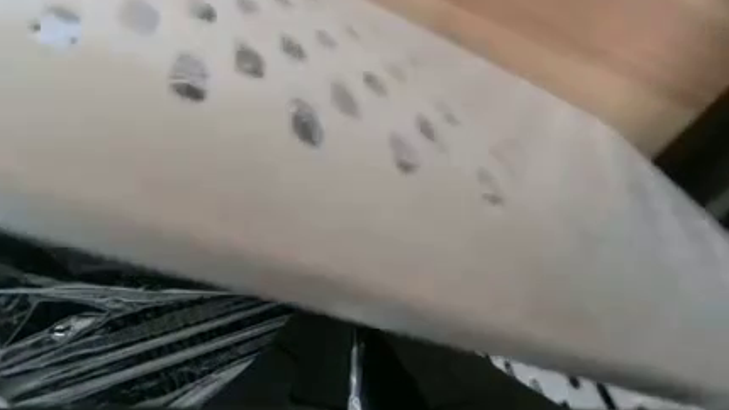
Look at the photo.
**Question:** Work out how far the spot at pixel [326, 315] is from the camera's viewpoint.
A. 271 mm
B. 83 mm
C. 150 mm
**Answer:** B

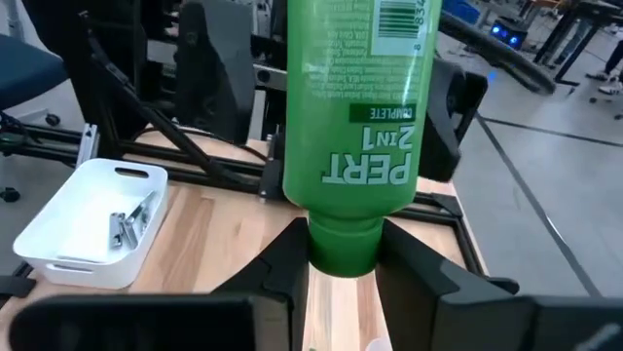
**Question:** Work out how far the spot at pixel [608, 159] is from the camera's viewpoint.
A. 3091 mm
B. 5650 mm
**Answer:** A

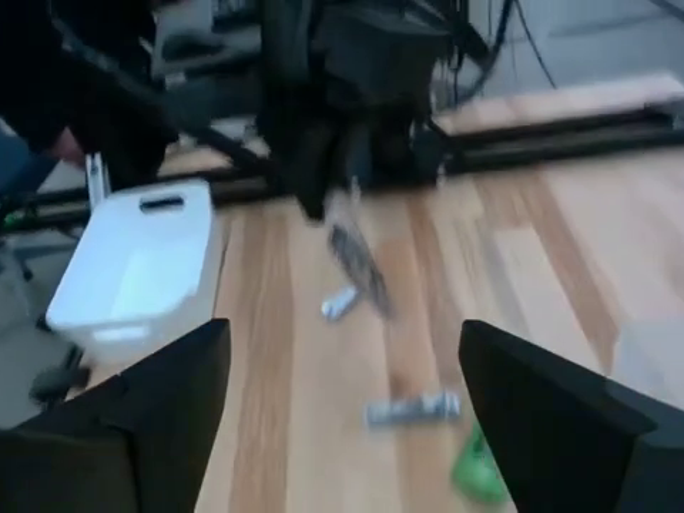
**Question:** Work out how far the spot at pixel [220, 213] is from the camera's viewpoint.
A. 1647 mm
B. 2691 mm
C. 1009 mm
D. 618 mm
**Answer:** D

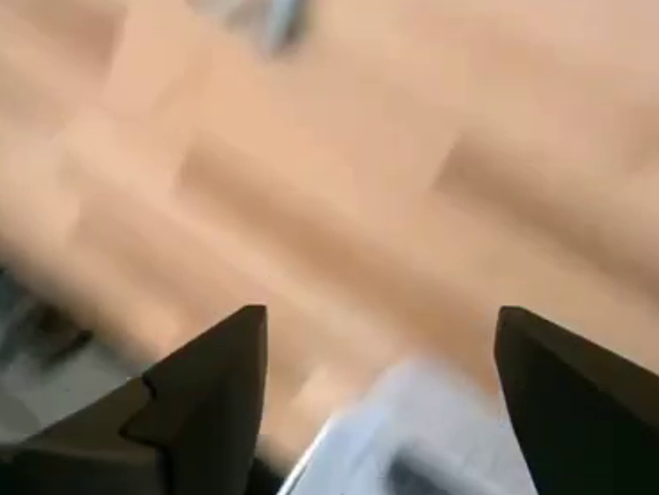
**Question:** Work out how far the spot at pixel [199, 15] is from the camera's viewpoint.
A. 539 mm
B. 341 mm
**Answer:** B

